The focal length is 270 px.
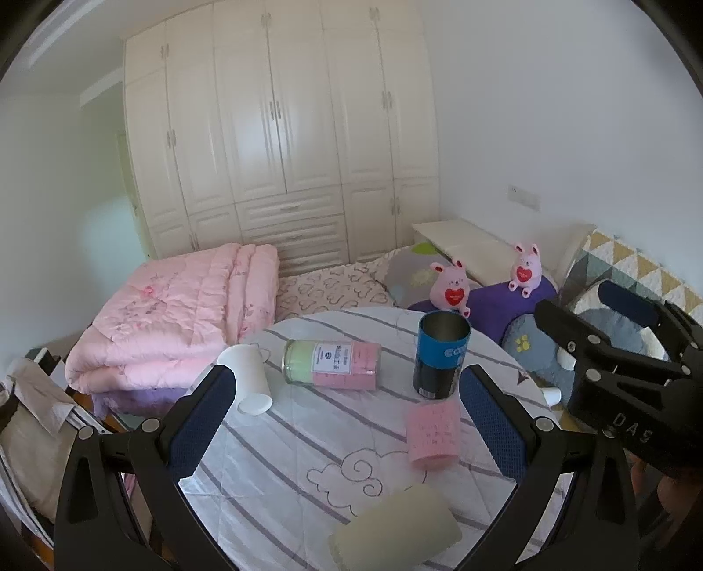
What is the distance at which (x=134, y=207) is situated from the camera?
2303mm

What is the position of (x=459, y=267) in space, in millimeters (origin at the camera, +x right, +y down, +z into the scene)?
(308, -58, 683)

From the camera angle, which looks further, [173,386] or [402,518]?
[173,386]

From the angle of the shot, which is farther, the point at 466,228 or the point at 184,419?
the point at 466,228

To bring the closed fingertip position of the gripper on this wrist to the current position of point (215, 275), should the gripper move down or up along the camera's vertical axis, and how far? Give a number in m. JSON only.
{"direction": "up", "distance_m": 0.097}

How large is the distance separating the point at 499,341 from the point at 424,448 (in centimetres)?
67.2

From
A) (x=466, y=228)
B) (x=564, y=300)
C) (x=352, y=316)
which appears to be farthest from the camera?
(x=466, y=228)

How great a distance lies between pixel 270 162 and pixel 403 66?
48.42 inches

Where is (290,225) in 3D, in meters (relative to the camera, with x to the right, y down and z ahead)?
(-0.400, -0.467, 1.931)

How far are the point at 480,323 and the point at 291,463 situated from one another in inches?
25.45

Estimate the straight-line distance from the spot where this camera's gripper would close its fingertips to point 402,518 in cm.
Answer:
16.2

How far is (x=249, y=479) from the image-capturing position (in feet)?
0.818

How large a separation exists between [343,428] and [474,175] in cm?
168.1

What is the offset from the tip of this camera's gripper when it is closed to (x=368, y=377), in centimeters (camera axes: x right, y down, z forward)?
(3.1, 7.8, 20.2)

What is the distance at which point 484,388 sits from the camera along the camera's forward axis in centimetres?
8.5

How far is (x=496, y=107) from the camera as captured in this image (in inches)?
41.83

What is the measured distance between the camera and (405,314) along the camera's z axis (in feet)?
1.676

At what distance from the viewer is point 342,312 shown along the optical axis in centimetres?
53.4

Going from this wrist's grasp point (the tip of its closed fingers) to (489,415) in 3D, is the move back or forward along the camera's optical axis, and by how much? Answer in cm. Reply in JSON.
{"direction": "back", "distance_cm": 5.3}

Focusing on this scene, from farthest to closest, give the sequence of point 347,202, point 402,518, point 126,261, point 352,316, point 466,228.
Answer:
point 126,261 > point 347,202 > point 466,228 > point 352,316 > point 402,518

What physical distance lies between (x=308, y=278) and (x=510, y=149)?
138.3cm

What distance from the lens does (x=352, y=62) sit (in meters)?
1.413

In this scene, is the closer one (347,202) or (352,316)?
(352,316)

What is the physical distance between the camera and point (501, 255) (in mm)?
1219

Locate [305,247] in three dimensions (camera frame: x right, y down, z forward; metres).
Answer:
(-0.299, -0.311, 2.025)

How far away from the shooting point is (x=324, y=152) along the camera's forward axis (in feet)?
5.676

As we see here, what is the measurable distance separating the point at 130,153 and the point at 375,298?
2080 millimetres
